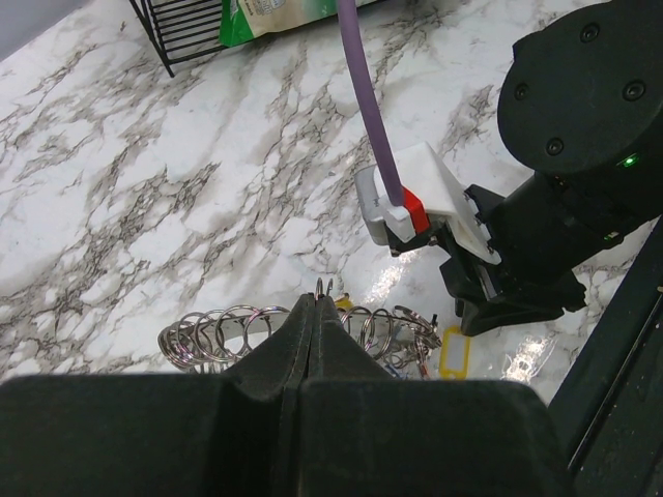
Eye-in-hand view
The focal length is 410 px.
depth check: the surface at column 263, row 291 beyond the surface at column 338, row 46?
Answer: no
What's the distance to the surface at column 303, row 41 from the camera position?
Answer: about 48.2 centimeters
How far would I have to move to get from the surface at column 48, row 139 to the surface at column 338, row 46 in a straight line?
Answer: about 34.5 centimeters
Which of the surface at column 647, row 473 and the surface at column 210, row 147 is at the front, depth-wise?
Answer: the surface at column 647, row 473
